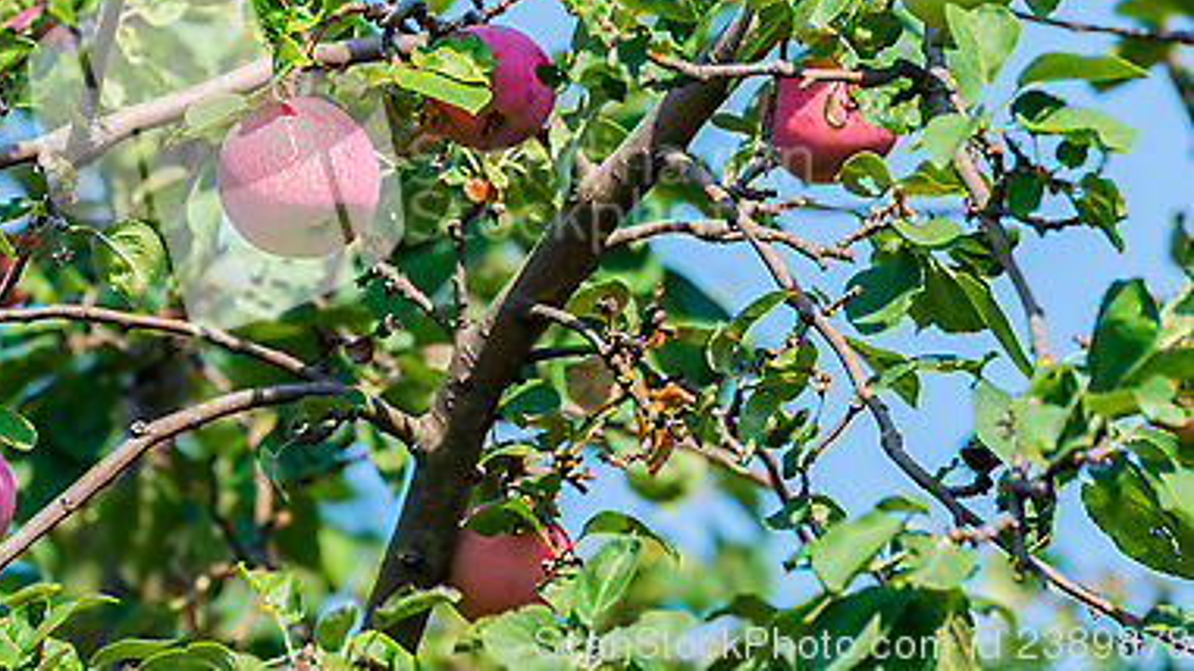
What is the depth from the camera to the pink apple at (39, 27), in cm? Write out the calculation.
Opposite edges: (5, 19), (74, 43)
Actual span parallel to the image plane: about 3.3 cm
Span in pixels = sqrt((74 - 5)^2 + (43 - 19)^2) = 73 px
Focal length: about 11790 px
Distance = focal length * actual span / span in pixels = 11790 * 3.3 / 73 = 533.0 cm
